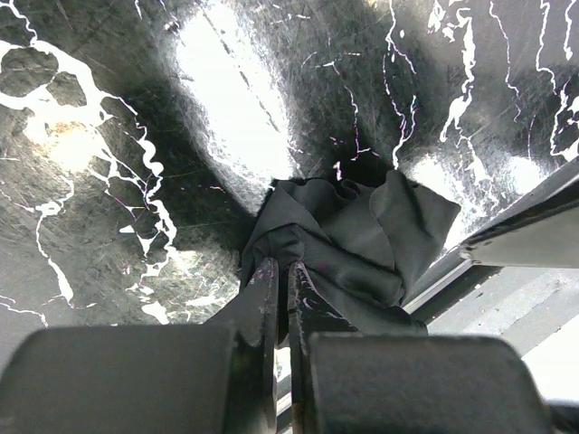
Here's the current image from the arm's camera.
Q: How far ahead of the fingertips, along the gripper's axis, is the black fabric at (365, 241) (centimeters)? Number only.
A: 1.6
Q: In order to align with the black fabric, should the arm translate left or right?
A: right
